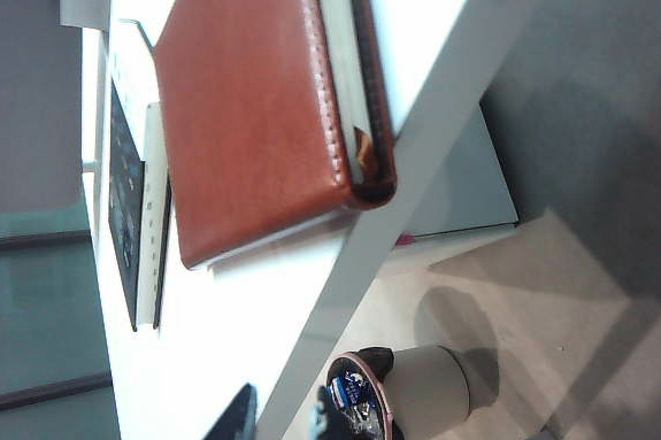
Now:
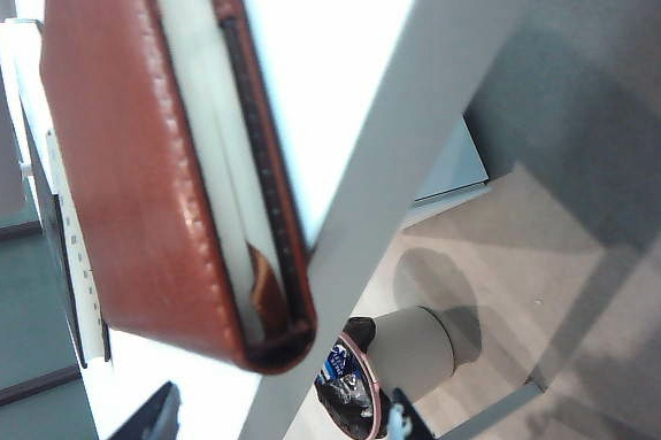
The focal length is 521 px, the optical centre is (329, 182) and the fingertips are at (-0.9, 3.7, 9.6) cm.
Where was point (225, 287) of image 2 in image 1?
[341, 142]
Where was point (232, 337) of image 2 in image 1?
[341, 175]
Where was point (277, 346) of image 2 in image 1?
[372, 189]
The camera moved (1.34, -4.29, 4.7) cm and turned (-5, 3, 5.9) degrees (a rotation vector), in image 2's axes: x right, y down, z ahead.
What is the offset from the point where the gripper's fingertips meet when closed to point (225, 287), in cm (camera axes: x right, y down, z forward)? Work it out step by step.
In image 1: (341, 142)
Lens distortion: small
Without the rotation = (341, 142) rotated by (5, -3, -5.9) degrees = (307, 96)
Parallax in y = 96 - 287 = -191 px
Pixels from centre = 96 - 182 = -86 px
Depth = (focal length × move down - pixels from centre × move ahead) / parallax = (521 × (-4.29) - (-86) × 4.7) / (-191) = (-2235.09 - (-404.2)) / (-191) = -1830.89 / (-191) = 9.6 cm
Right of the camera = (x - centre x) × depth / focal length = (225 - 329) × 9.6 / 521 = -1.9 cm
Down from the camera = (y - centre y) × depth / focal length = (287 - 182) × 9.6 / 521 = 1.9 cm
Offset = (right, down, depth) - fingertips = (-1.9, 1.9, 9.6) - (-0.9, 3.7, 9.6) = (-1.0, -1.8, 0.0) cm
Is that point where the fingertips would close? maybe
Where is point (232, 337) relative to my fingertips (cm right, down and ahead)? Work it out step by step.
In image 1: (341, 175)
Lens distortion: small
Without the rotation = (341, 175) rotated by (5, -3, -5.9) degrees = (311, 130)
Parallax in y = 130 - 337 = -207 px
Pixels from centre = 130 - 182 = -52 px
Depth = (focal length × move down - pixels from centre × move ahead) / parallax = (521 × (-4.29) - (-52) × 4.7) / (-207) = (-2235.09 - (-244.4)) / (-207) = -1990.69 / (-207) = 9.6 cm
Right of the camera = (x - centre x) × depth / focal length = (232 - 329) × 9.6 / 521 = -1.8 cm
Down from the camera = (y - centre y) × depth / focal length = (337 - 182) × 9.6 / 521 = 2.9 cm
Offset = (right, down, depth) - fingertips = (-1.8, 2.9, 9.6) - (-0.9, 3.7, 9.6) = (-0.9, -0.8, 0.0) cm
Is that point where the fingertips would close? maybe
